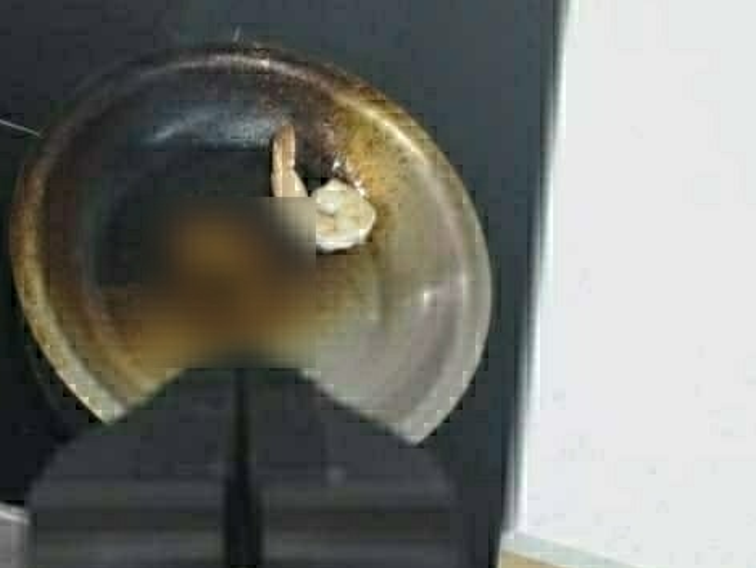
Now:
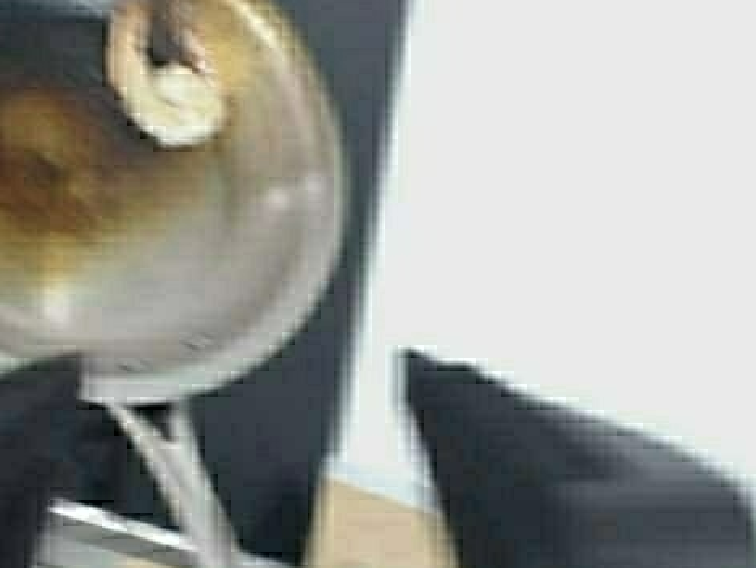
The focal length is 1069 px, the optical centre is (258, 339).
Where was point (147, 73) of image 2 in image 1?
[303, 189]
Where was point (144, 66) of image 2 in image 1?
[300, 184]
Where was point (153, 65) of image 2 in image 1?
[309, 182]
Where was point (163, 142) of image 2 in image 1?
[321, 248]
